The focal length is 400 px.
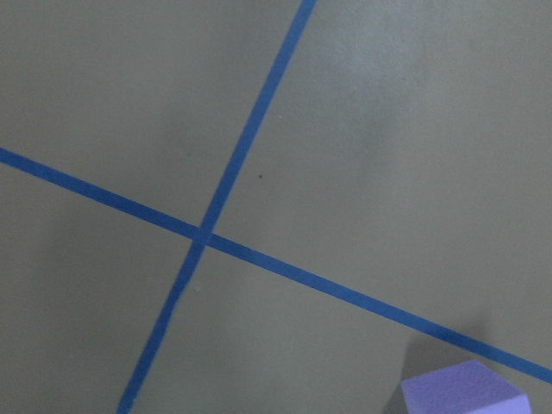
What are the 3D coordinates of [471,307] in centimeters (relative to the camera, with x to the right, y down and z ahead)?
(14.9, 7.8, 30.4)

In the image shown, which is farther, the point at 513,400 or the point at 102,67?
the point at 102,67

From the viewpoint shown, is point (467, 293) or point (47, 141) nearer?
point (47, 141)

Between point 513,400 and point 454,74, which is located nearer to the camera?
point 513,400

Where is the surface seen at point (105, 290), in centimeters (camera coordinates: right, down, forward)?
(-12.2, 6.1, 28.4)

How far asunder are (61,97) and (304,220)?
7.62 inches

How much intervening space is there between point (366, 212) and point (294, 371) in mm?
129

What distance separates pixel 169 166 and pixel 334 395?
209 mm

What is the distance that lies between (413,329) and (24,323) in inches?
11.14

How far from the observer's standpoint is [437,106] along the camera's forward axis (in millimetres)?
298

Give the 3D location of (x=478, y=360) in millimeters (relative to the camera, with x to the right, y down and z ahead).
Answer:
(155, 119, 305)

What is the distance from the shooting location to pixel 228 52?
0.29 meters

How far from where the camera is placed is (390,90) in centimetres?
29.6

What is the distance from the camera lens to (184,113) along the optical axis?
0.938 feet

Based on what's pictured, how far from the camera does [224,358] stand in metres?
0.29

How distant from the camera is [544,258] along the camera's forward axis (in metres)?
0.31

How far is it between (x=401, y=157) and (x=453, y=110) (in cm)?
5.3

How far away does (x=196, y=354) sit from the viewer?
290 mm

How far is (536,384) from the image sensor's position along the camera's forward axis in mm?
309

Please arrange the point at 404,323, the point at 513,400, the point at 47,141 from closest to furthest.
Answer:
the point at 513,400, the point at 47,141, the point at 404,323

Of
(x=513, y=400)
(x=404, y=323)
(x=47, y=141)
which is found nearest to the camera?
(x=513, y=400)

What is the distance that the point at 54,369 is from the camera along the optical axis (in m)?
0.28

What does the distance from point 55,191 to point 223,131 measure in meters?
0.13
